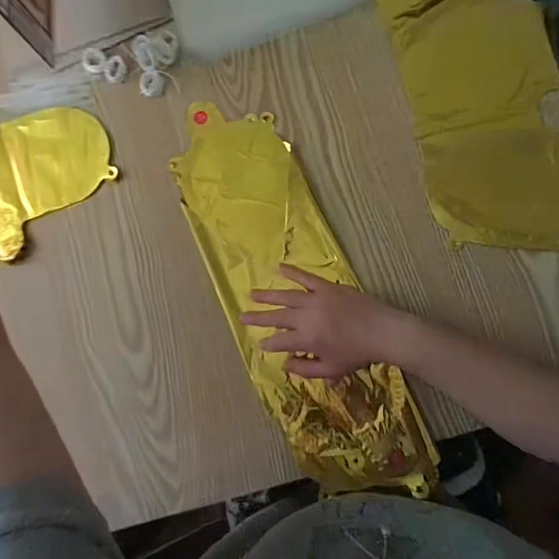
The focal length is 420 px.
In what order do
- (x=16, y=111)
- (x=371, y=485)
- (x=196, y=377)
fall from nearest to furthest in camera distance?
1. (x=371, y=485)
2. (x=196, y=377)
3. (x=16, y=111)

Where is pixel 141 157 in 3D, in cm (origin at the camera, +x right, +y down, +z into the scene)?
(-15.0, -13.3, 45.4)

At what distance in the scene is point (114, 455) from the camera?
42.3cm

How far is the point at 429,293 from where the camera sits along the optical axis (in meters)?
0.42

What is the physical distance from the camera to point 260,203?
0.43 metres

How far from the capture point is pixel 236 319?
16.67 inches

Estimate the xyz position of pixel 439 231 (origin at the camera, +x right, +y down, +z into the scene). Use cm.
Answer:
(16.2, -4.9, 42.3)

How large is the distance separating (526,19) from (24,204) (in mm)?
562

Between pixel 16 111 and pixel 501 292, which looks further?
pixel 16 111

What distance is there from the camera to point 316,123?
444 millimetres

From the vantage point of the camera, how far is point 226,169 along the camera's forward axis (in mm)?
444

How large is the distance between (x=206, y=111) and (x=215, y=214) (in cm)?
11.6

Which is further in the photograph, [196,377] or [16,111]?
[16,111]

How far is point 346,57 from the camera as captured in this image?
448mm

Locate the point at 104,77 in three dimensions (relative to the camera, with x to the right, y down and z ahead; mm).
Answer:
(-196, -226, 467)

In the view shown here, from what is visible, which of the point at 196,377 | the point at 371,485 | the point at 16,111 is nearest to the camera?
the point at 371,485

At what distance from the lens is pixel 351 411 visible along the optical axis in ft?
1.32

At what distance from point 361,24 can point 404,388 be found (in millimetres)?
384

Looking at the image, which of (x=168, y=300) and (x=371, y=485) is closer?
(x=371, y=485)

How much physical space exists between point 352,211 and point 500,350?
0.651ft

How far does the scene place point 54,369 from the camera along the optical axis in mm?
435

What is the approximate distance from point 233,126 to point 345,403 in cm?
31.0

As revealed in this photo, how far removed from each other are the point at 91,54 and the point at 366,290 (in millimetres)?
400
